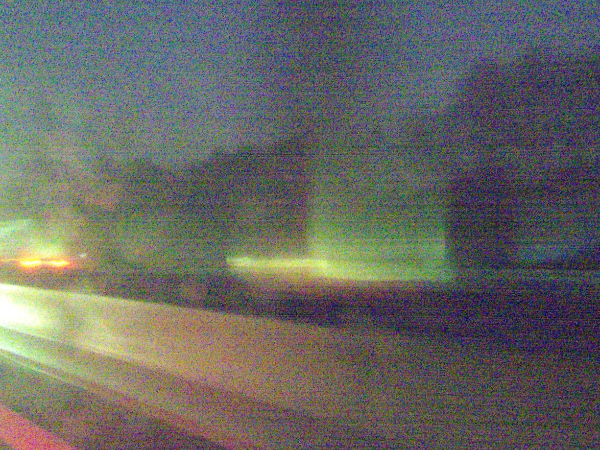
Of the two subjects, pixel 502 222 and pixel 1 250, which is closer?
pixel 502 222

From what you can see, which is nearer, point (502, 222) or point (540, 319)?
point (540, 319)

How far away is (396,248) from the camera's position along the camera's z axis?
100ft

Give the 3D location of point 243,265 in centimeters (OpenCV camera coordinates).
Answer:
(-431, 300, 3700)

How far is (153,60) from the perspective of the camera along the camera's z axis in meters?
1.24

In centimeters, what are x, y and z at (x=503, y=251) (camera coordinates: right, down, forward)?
(1141, 145, 2761)

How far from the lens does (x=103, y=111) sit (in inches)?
63.0

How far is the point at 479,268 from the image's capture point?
25.4 m

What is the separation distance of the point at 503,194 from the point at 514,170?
2875 mm

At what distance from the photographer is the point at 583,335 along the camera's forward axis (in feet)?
13.3

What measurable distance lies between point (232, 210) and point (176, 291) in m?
33.5

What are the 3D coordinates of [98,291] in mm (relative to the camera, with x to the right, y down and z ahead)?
(-3979, 1282, 9559)

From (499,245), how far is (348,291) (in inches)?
1008

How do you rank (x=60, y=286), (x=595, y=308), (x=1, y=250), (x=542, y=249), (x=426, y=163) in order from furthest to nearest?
(x=1, y=250)
(x=426, y=163)
(x=542, y=249)
(x=60, y=286)
(x=595, y=308)

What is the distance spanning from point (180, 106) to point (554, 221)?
2831 centimetres

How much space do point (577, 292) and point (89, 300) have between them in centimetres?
855

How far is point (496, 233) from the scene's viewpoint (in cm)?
2783

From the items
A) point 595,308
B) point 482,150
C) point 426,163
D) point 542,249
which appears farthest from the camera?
point 426,163

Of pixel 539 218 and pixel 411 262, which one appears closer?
pixel 539 218

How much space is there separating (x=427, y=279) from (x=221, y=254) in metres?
19.6

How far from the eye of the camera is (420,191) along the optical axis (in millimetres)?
29499

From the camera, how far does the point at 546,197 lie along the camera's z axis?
1046 inches

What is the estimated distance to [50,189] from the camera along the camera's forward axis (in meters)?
1.71
